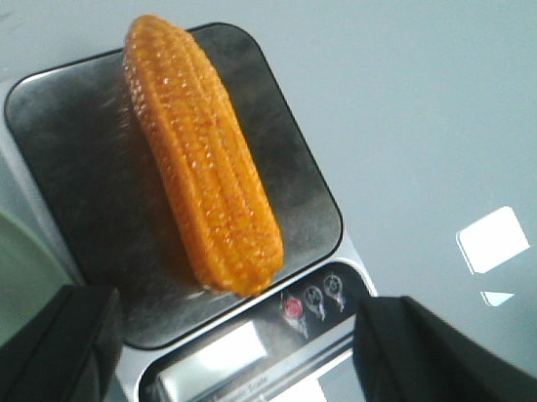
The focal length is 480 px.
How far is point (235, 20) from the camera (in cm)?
31.1
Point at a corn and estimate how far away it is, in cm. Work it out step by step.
Pixel: (224, 217)
Opposite edges: (159, 170), (243, 138)
Apparent size = sqrt((243 - 159)^2 + (170 - 138)^2) = 90 px
Real size: about 4.0 cm
Distance from the camera = focal length * real size / apparent size = 480 * 4.0 / 90 = 21.3 cm
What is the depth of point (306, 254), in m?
0.254
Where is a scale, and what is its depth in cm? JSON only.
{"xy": [207, 355], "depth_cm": 23.9}
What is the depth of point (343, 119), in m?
0.326
